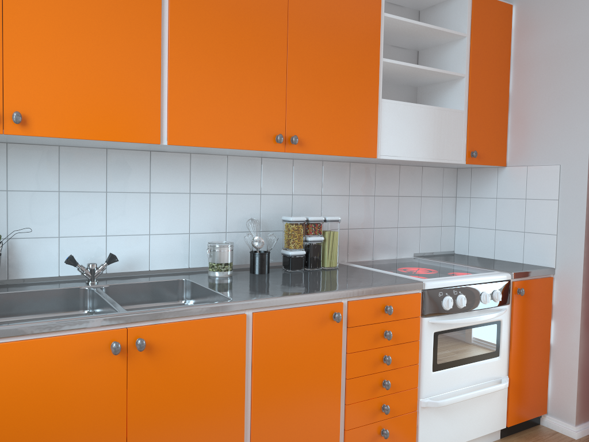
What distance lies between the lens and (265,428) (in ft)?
6.05

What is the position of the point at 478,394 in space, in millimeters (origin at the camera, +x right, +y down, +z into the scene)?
(931, 835, 2375)

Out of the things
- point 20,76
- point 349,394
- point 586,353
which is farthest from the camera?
point 586,353

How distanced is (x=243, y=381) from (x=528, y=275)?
5.40 feet

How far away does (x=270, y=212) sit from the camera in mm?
2582

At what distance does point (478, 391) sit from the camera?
2.37 m

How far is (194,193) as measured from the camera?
2372mm

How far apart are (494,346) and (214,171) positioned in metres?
1.61

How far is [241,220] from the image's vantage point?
2501 mm

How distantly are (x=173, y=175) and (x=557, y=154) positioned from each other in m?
2.00

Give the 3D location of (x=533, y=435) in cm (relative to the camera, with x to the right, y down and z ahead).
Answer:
(132, 115, 265)

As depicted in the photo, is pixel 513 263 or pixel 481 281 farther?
pixel 513 263

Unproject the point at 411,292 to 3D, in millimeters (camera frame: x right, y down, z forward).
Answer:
(572, 334, 2204)

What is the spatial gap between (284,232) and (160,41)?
3.39ft

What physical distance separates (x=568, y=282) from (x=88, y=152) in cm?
245

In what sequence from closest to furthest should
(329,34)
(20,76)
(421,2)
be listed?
1. (20,76)
2. (329,34)
3. (421,2)

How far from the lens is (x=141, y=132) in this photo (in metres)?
1.87

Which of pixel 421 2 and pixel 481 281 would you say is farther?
pixel 421 2

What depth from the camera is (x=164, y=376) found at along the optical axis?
1639 mm

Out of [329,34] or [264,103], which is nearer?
[264,103]

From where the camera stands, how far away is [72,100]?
1.74 m

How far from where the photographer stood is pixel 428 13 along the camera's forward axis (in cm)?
298

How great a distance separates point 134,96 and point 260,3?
0.67 metres
